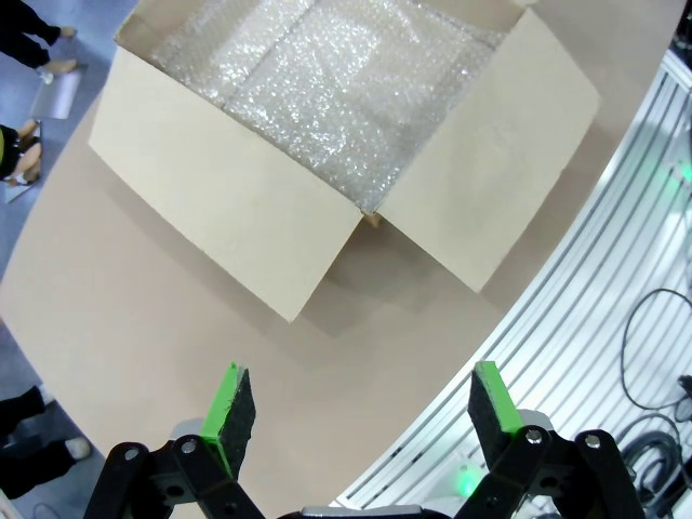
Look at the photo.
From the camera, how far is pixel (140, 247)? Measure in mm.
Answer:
Approximately 437 mm.
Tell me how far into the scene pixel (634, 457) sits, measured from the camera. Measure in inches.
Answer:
Approximately 18.8 in.
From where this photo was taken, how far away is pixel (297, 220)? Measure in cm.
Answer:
Approximately 32.0 cm.
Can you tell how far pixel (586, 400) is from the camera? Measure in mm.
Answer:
Approximately 506 mm.
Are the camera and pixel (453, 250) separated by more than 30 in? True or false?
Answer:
False.
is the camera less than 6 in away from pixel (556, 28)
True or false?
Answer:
False.
